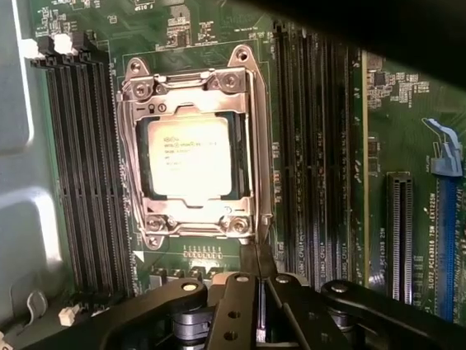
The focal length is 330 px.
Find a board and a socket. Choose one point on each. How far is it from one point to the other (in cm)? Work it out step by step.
Board: at (395, 120), depth ≈ 14.1 cm
Socket: at (190, 166), depth ≈ 16.0 cm
Gap across the image ≈ 9.4 cm
Depth gap = 16.0 − 14.1 = 1.9 cm
Distance = √(gap across the image² + depth gap²) = √(9.4² + 1.9²) = 9.6 cm
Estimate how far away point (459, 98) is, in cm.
13.4
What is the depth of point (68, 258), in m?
0.193
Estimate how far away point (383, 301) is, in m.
0.097
